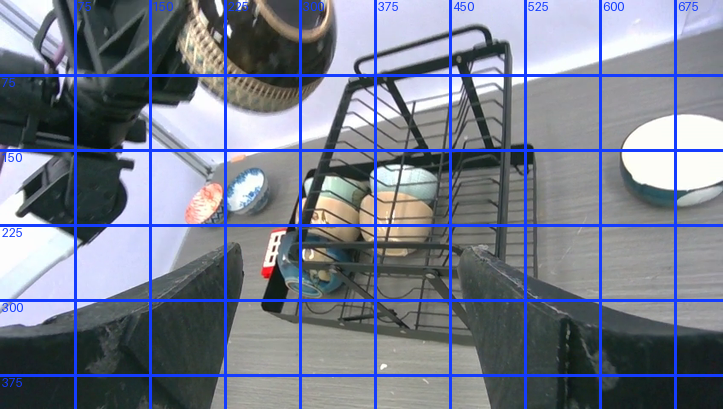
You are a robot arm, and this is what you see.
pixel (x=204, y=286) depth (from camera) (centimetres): 11.2
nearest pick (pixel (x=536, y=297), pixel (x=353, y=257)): pixel (x=536, y=297)
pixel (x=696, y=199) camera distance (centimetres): 41.8
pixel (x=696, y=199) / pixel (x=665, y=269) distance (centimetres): 8.7
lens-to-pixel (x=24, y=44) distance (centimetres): 70.1
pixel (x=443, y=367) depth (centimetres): 48.2
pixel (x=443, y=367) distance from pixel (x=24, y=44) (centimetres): 94.2
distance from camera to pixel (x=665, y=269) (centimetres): 42.5
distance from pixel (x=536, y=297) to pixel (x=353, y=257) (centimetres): 51.5
